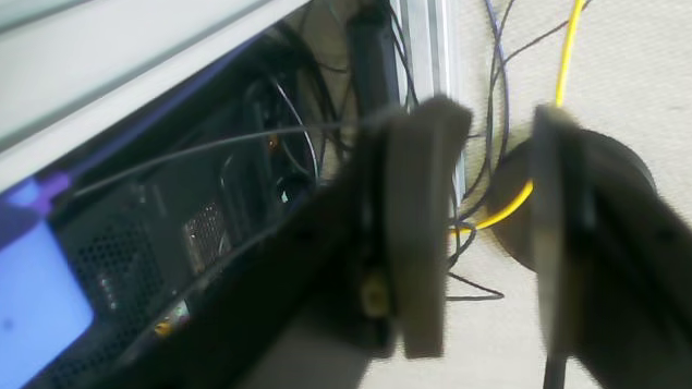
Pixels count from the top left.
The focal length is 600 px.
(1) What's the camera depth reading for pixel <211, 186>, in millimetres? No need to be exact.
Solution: 652 millimeters.
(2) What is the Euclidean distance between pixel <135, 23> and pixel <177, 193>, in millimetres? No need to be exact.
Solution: 381 millimeters.
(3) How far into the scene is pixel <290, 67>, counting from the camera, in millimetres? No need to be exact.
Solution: 740 millimeters.
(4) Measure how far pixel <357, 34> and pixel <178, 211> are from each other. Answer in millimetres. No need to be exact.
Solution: 259 millimeters.
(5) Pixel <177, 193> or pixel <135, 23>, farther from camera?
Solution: Pixel <177, 193>.
